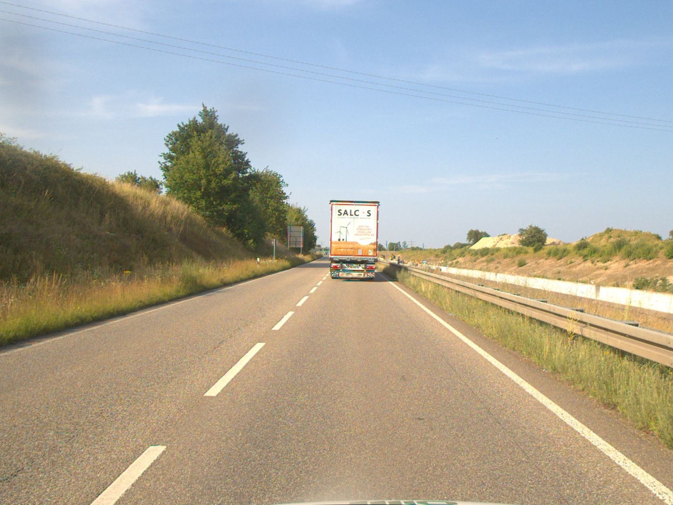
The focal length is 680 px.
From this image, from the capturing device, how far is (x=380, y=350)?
10854mm

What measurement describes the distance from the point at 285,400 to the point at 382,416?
121 cm

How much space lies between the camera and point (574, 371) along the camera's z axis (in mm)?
8330

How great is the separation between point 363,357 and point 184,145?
57.5m

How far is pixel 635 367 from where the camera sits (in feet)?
24.3

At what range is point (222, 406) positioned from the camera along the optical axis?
6901 millimetres

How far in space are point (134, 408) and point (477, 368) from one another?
463 cm

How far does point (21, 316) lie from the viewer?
12.8 metres

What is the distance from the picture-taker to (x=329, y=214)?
114 feet

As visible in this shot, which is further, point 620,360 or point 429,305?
point 429,305

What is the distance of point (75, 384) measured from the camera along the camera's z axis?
8014mm

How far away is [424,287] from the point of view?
25.1 meters

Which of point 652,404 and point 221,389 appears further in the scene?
point 221,389

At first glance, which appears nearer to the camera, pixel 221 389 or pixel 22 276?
pixel 221 389

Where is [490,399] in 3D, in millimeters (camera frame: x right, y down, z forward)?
(1686, 1530, 7364)

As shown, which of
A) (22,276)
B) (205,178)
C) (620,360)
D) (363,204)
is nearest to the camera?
(620,360)

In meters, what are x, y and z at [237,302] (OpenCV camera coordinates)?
(-3.06, 1.48, 21.16)

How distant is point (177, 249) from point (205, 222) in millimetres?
21376

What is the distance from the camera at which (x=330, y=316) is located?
16722 millimetres

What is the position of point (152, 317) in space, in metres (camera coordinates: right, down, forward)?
(-4.43, 1.48, 16.62)

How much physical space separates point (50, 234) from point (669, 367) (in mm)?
23525

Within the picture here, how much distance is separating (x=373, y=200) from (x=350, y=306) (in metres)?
15.9

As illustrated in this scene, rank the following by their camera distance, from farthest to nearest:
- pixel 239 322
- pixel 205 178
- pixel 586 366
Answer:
pixel 205 178 > pixel 239 322 > pixel 586 366
